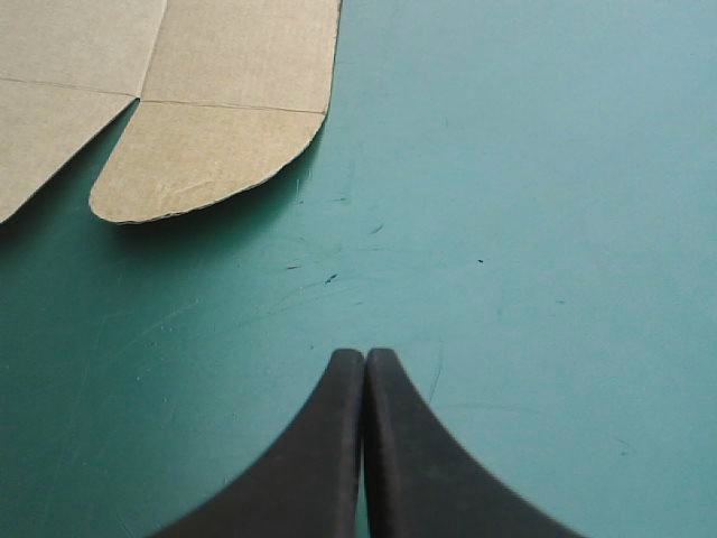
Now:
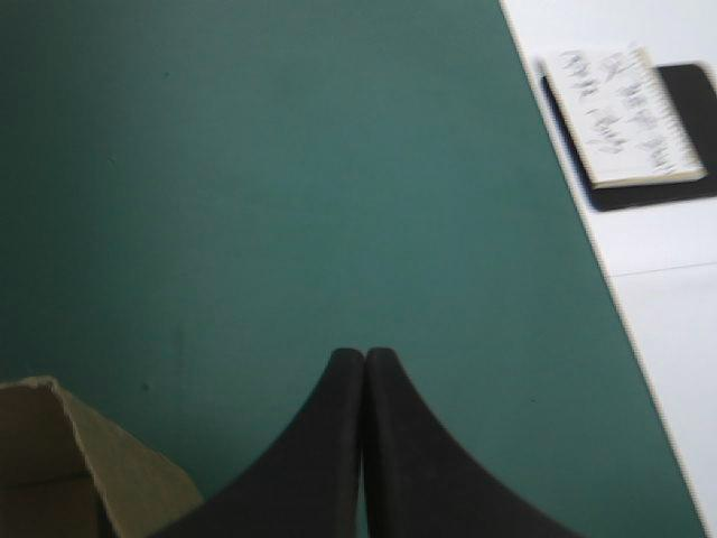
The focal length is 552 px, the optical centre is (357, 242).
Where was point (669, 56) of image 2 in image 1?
out of view
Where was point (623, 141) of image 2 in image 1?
out of view
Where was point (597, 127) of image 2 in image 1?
out of view
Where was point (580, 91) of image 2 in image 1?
out of view
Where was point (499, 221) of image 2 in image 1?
out of view
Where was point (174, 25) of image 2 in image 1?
out of view
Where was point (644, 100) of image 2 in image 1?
out of view
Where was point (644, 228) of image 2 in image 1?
out of view
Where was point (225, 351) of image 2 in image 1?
out of view
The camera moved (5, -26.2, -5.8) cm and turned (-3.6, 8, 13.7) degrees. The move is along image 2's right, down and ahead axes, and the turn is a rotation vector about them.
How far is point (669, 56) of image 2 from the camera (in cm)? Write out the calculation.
Same point in image 1: out of view, so can't triangulate
Depth by eye ≈ 67.2 cm
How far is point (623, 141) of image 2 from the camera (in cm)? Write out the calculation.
Same point in image 1: out of view, so can't triangulate
Depth by eye ≈ 61.2 cm
